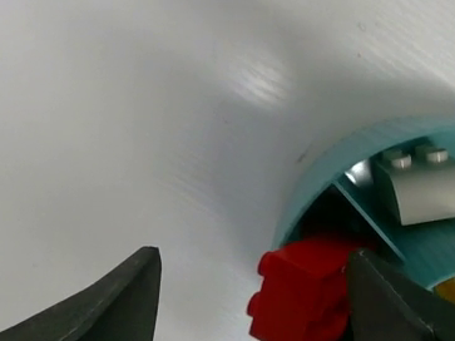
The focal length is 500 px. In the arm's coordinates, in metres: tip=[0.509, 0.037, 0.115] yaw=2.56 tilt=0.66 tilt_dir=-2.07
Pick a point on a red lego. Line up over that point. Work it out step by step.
Red lego: at (298, 311)
Spot straight below the gripper: (269, 180)
Gap right in the picture: about 0.014 m
Gap up in the picture: about -0.022 m
Picture right, in the arm's axes = (cos(yaw), sin(yaw)) = (cos(2.56), sin(2.56)) = (-0.836, 0.549)
Picture up, in the arm's axes = (-sin(yaw), cos(yaw)) = (-0.549, -0.836)
Move = gap right * picture right + gap up * picture up = 0.014 * (-0.836, 0.549) + (-0.022) * (-0.549, -0.836) = (0.000, 0.026) m
Target = tip + move = (0.509, 0.037) + (0.000, 0.026) = (0.509, 0.063) m
Length of the move = sqrt(0.000^2 + 0.026^2) = 0.026 m
Lined up to begin with (within 0.02 m)? 0.026 >= 0.02, so no
